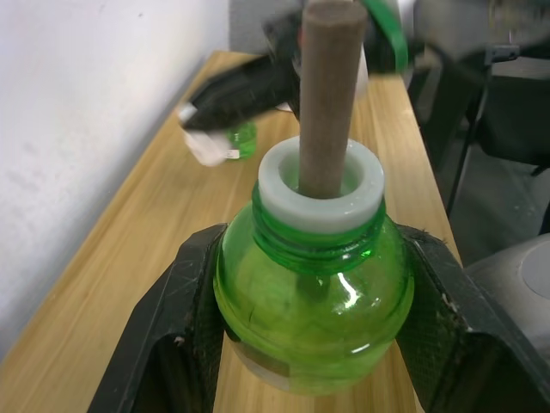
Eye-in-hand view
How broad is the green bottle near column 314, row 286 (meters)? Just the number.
0.041

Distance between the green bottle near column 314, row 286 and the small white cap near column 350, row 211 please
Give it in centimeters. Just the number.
1.6

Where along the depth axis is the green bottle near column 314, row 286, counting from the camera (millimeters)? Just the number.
62

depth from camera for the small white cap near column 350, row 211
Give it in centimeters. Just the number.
5.7

